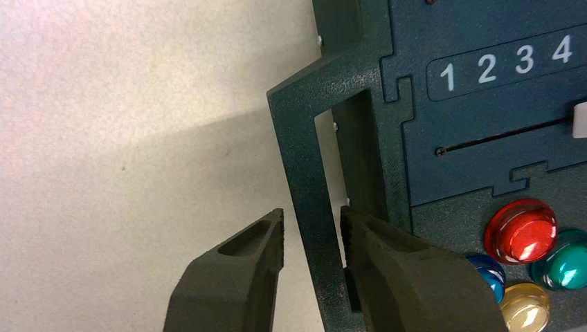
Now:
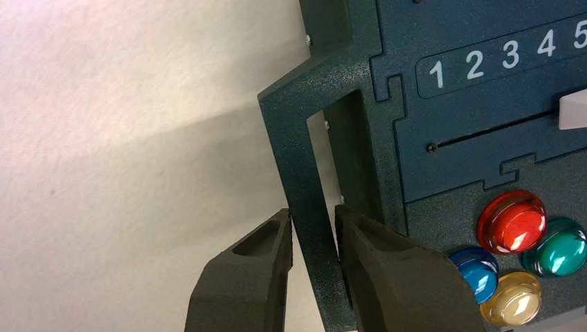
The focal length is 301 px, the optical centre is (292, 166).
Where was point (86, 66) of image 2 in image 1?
[170, 41]
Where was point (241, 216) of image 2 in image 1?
hidden
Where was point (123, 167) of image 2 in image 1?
[194, 144]
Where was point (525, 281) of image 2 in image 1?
moved
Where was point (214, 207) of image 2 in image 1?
[277, 189]
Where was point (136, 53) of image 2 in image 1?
[219, 30]
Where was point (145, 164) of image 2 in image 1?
[216, 143]
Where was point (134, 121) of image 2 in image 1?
[210, 98]
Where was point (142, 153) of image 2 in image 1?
[214, 131]
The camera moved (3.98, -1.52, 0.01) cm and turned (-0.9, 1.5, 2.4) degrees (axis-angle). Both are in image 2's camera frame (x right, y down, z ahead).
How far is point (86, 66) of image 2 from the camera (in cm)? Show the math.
Match in image 1: (170, 41)
Lens distortion: small
Corrected for the turn = (170, 41) rotated by (0.9, -1.5, -2.4) degrees = (155, 39)
Parallax in x = 155 − 86 = 69 px
Pixels from centre = 155 − 292 = -137 px
Depth = (focal length × move right − pixels from centre × move ahead) ÷ parallax = (301 × 3.98 − (-137) × 0.01) ÷ 69 = (1197.98 − (-1.37)) ÷ 69 = 1199.35 ÷ 69 = 17.4 cm
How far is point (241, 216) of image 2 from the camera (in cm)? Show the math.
Match in image 1: hidden, so can't triangulate
Estimated depth ≈ 21.7 cm
